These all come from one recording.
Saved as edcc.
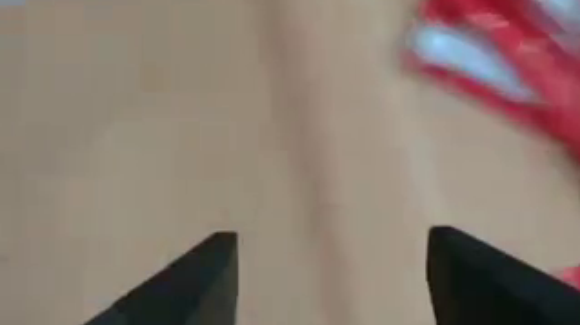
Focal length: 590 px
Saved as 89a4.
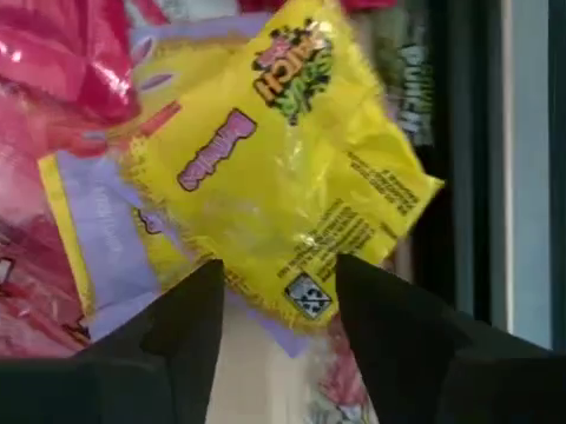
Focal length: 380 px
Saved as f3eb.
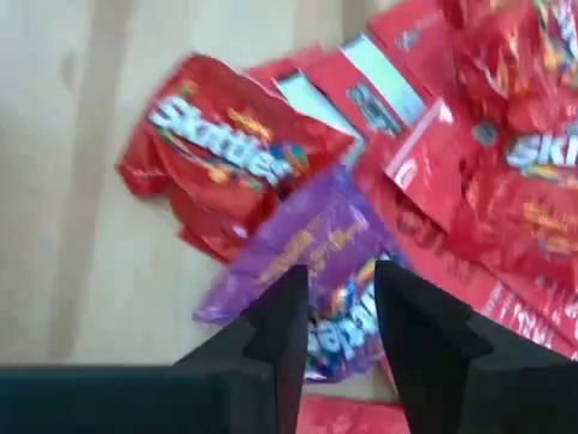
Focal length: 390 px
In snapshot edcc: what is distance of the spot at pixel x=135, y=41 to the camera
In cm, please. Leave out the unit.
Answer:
18.7
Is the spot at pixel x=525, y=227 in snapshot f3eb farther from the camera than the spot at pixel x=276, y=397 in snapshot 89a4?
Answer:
Yes
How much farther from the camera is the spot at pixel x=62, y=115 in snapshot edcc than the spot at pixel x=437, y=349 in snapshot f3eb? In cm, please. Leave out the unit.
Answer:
10.4
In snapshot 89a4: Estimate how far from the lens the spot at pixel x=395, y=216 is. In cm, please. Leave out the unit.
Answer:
11.3
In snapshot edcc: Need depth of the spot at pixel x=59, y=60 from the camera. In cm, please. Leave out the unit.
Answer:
17.6
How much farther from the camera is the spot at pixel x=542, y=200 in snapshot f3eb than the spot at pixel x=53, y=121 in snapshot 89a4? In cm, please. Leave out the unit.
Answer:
5.1
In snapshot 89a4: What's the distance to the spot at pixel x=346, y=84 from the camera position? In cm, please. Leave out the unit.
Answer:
9.8
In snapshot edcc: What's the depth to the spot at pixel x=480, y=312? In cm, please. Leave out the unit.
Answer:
8.5
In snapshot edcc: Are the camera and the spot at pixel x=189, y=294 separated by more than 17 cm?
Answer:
No
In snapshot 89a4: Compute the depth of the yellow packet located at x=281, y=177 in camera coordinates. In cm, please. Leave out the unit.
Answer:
9.8
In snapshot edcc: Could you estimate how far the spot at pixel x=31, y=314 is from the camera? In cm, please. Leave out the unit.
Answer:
14.9
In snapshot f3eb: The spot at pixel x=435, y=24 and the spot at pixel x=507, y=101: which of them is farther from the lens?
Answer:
spot at pixel x=435, y=24
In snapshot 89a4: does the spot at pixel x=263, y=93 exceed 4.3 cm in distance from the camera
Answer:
Yes
